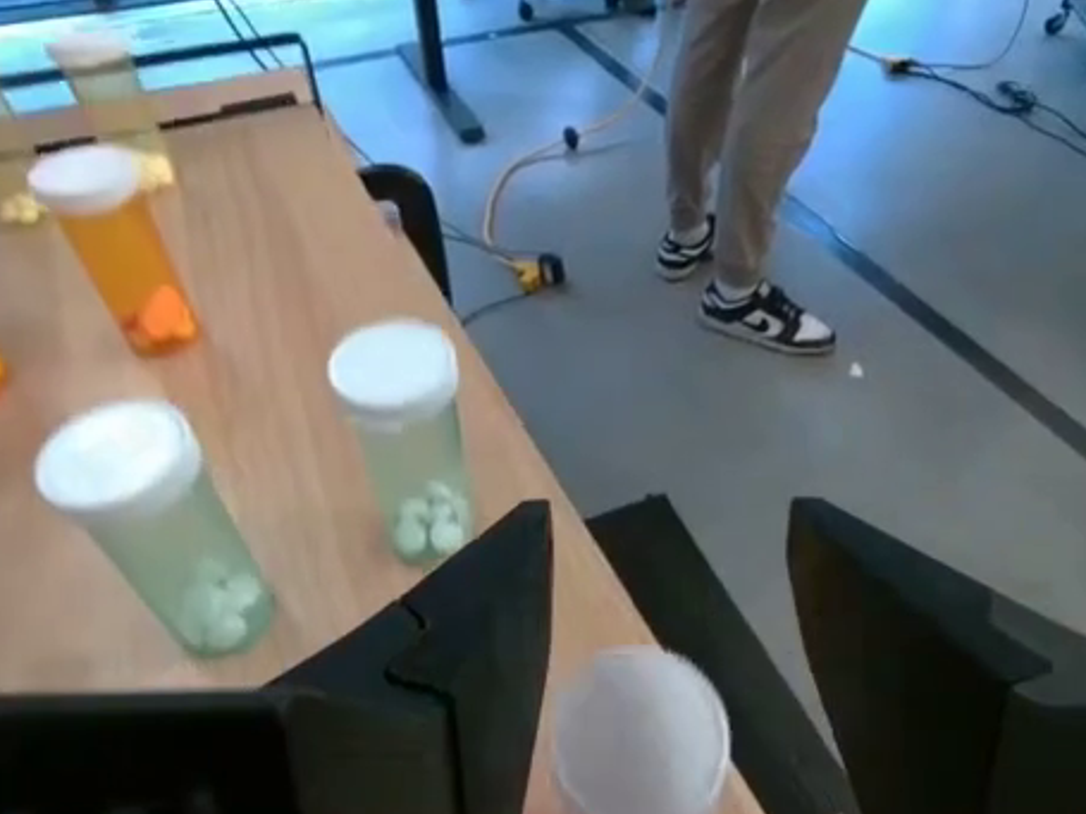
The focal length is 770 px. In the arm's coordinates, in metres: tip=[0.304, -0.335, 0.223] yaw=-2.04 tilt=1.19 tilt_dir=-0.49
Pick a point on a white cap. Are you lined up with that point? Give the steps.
White cap: pixel (120, 459)
Spot straight below the gripper: (638, 772)
Gap right in the image ≈ -0.100 m
Gap up in the image ≈ 0.028 m
Image right, in the arm's axes = (cos(yaw), sin(yaw)) = (cos(-2.04), sin(-2.04)) = (-0.452, -0.892)
Image up, in the arm's axes = (-sin(yaw), cos(yaw)) = (0.892, -0.452)
Move = gap right * image right + gap up * image up = -0.100 * (-0.452, -0.892) + 0.028 * (0.892, -0.452) = (0.070, 0.077) m
Goal = tip + move = (0.304, -0.335) + (0.070, 0.077) = (0.374, -0.258) m
Distance to move = sqrt(0.070^2 + 0.077^2) = 0.104 m
Lined up (within 0.02 m)? 0.104 >= 0.02, so no
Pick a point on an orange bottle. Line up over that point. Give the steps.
Orange bottle: pixel (82, 180)
Spot straight below the gripper: (638, 772)
Gap right in the image ≈ -0.156 m
Gap up in the image ≈ 0.126 m
Image right, in the arm's axes = (cos(yaw), sin(yaw)) = (cos(-2.04), sin(-2.04)) = (-0.452, -0.892)
Image up, in the arm's axes = (-sin(yaw), cos(yaw)) = (0.892, -0.452)
Move = gap right * image right + gap up * image up = -0.156 * (-0.452, -0.892) + 0.126 * (0.892, -0.452) = (0.183, 0.082) m
Goal = tip + move = (0.304, -0.335) + (0.183, 0.082) = (0.487, -0.253) m
Distance to move = sqrt(0.183^2 + 0.082^2) = 0.201 m
Lined up before the move (within 0.02 m)? 0.201 >= 0.02, so no
